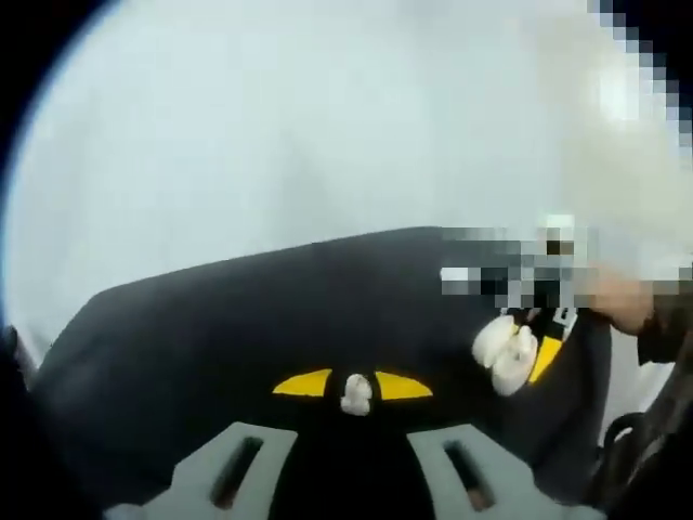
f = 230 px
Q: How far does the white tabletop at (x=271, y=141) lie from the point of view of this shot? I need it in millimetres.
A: Approximately 488 millimetres
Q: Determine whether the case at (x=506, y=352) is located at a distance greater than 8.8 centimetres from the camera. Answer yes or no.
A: Yes
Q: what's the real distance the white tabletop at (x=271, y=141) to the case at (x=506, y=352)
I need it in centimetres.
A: Approximately 61.0 centimetres
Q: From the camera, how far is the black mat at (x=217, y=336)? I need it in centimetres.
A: Approximately 21.5 centimetres
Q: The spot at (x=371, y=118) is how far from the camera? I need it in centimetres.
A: Approximately 60.4 centimetres
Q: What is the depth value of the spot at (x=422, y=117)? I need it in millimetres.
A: Approximately 700 millimetres
